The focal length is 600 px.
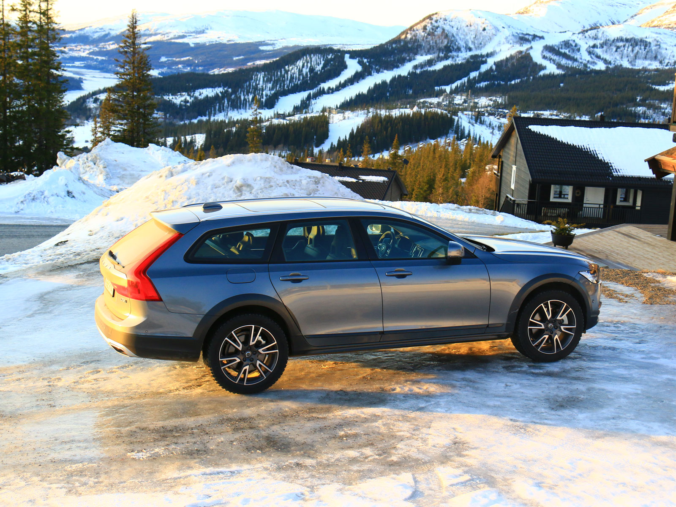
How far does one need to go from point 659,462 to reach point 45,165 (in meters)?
53.5

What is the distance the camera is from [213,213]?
555 centimetres

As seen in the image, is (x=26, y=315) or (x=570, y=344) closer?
(x=570, y=344)

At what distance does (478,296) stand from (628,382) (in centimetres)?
159

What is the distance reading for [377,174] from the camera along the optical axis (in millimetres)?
73438

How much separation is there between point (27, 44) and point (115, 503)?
55.0 m

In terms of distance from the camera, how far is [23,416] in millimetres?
4934

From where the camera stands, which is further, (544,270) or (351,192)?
(351,192)

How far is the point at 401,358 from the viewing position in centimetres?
644

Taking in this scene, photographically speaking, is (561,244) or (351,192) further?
(351,192)

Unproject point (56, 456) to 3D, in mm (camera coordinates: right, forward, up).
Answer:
(-1964, 4188, -1413)

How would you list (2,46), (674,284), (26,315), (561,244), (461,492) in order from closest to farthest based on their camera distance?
(461,492) < (26,315) < (674,284) < (561,244) < (2,46)

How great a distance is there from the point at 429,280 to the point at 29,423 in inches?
141

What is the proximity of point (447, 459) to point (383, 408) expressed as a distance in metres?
1.00

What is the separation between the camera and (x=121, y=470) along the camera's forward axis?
394cm

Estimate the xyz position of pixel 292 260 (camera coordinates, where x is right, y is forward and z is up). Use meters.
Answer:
(-0.40, 5.31, -0.07)

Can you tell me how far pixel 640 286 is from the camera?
10047 mm

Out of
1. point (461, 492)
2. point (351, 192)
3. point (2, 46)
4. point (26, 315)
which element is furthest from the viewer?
point (2, 46)

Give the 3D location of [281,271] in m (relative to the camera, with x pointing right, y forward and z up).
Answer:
(-0.49, 5.22, -0.16)

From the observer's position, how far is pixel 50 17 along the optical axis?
51969 millimetres

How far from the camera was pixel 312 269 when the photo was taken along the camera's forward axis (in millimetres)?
5297

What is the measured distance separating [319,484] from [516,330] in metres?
3.01

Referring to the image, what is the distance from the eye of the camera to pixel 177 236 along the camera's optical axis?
5.10m
